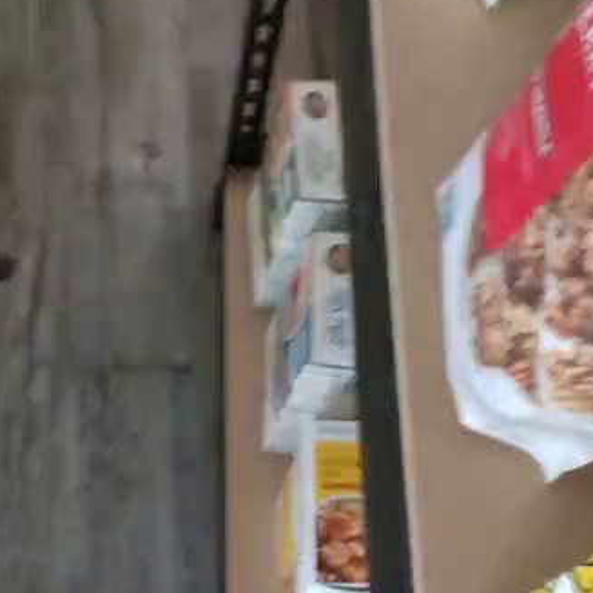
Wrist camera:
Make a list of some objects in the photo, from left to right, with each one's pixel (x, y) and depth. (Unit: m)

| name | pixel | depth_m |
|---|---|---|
| white box | [271, 271] | 1.021 |
| white box | [281, 425] | 0.990 |
| white box | [303, 167] | 0.920 |

